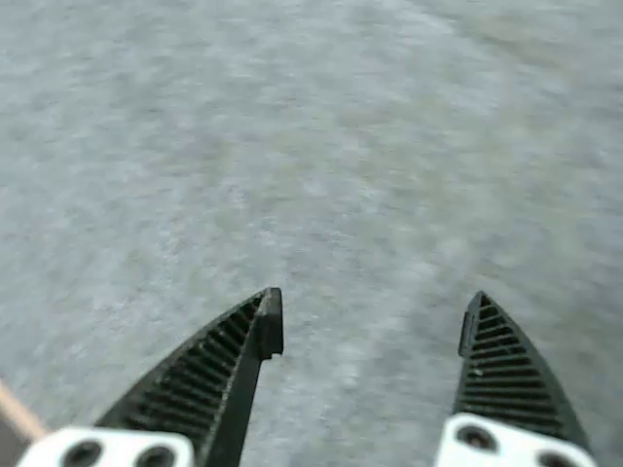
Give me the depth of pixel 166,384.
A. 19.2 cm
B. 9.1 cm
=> B
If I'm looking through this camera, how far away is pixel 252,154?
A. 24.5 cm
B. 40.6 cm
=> A
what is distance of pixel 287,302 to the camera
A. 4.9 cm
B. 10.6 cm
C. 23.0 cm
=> C
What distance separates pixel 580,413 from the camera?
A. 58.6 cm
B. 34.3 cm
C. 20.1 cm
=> C
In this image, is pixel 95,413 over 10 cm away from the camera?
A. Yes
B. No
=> A
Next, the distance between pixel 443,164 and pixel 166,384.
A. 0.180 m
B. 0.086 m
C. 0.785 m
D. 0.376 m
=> A
